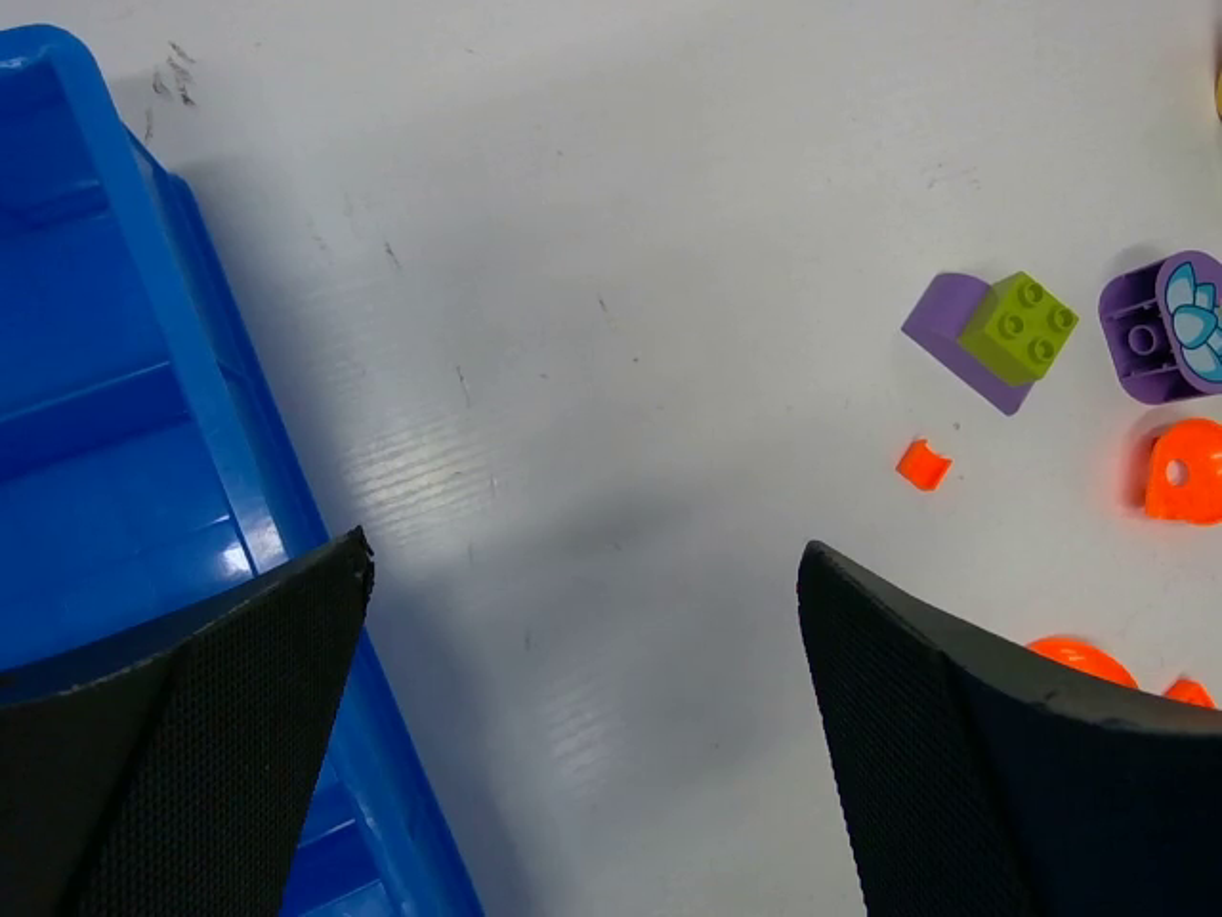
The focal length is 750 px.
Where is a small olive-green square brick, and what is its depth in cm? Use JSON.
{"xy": [1020, 325], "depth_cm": 29.5}
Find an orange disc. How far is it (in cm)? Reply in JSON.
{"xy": [1089, 654], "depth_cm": 31.9}
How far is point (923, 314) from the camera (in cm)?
32.0
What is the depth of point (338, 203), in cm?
29.0
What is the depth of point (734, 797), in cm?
29.8
